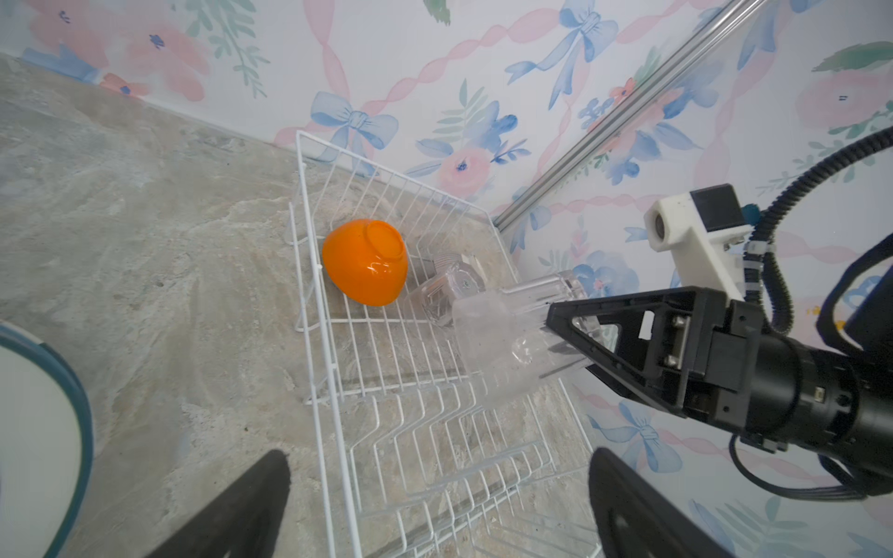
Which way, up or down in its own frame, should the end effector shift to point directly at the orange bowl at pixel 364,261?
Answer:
It's down.
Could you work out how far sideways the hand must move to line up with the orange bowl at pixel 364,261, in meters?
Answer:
Estimate: 0.083 m to the left.
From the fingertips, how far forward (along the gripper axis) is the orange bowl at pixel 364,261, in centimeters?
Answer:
About 27.6 cm.
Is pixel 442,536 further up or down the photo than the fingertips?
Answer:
In the photo, pixel 442,536 appears further down.
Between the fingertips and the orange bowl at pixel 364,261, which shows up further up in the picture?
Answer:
In the picture, the orange bowl at pixel 364,261 appears further up.
